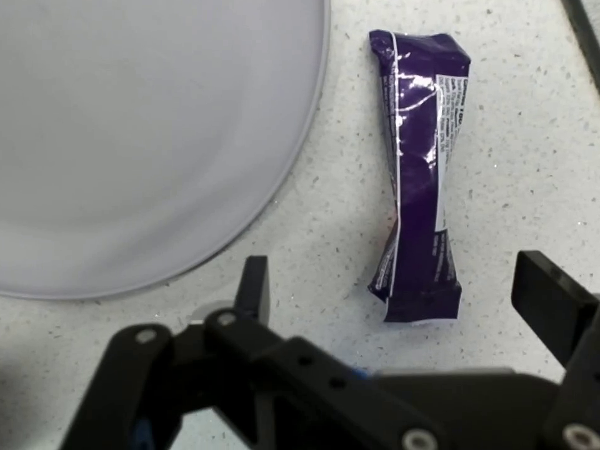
[request] How far into the scene is pixel (x=178, y=72), counting from the camera?
[reply] 8.3 in.
[request] Say the depth of pixel (x=109, y=184).
[reply] 8.9 in.
[request] Which is farther away in this picture, pixel (x=397, y=41) or pixel (x=579, y=246)?
[reply] It would be pixel (x=579, y=246).
[request] From where the camera is, is pixel (x=555, y=328) the more distant one compared to pixel (x=514, y=351)? Write 1 for yes and 0 for no.
[reply] 0
